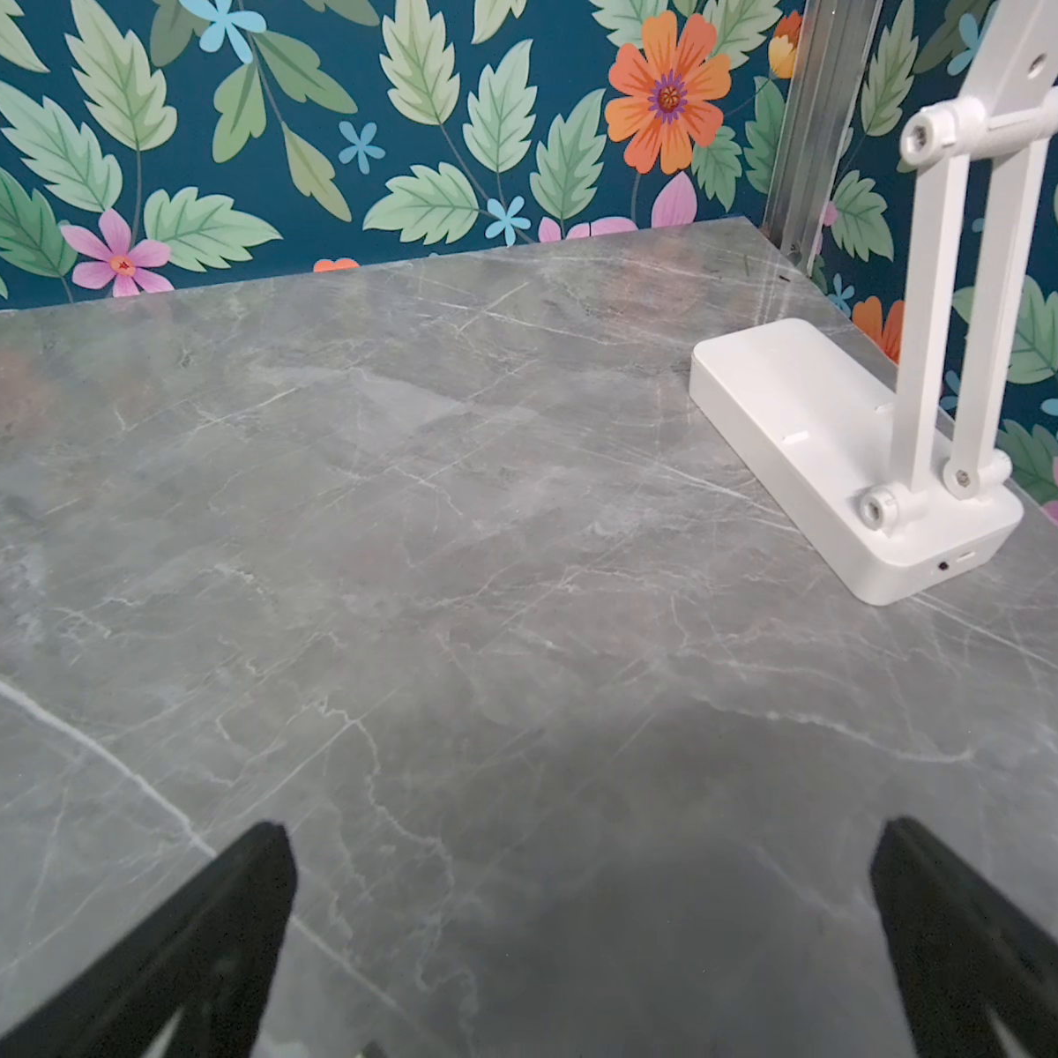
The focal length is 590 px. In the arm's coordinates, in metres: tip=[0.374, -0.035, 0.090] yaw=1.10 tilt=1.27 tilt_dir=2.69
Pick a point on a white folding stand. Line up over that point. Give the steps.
White folding stand: pixel (847, 459)
Going straight down, the gripper lands at: (575, 973)
Gap right in the picture ≈ 0.109 m
Gap up in the picture ≈ 0.154 m
Picture right, in the arm's axes = (cos(yaw), sin(yaw)) = (cos(1.10), sin(1.10)) = (0.454, 0.891)
Picture up, in the arm's axes = (-sin(yaw), cos(yaw)) = (-0.891, 0.454)
Move = gap right × picture right + gap up × picture up = 0.109 × (0.454, 0.891) + 0.154 × (-0.891, 0.454) = (-0.088, 0.167) m
Target = tip + move = (0.374, -0.035) + (-0.088, 0.167) = (0.286, 0.132) m
Length of the move = √((-0.088)² + 0.167²) = 0.189 m
Lined up before the move (within 0.02 m)? 0.189 ≥ 0.02, so no
